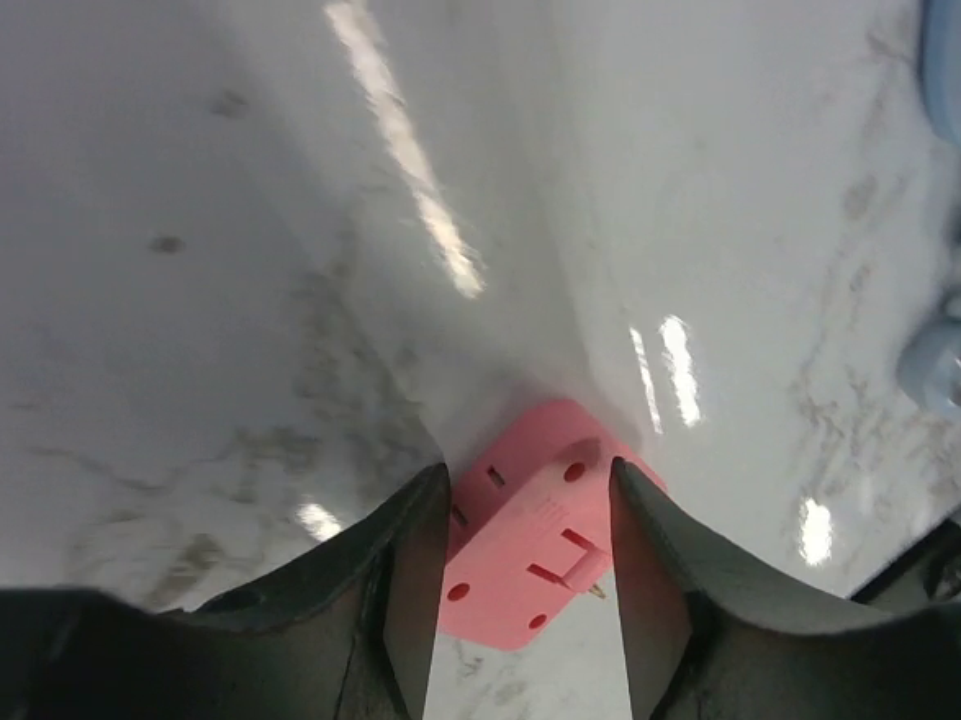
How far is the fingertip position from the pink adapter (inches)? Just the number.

0.8

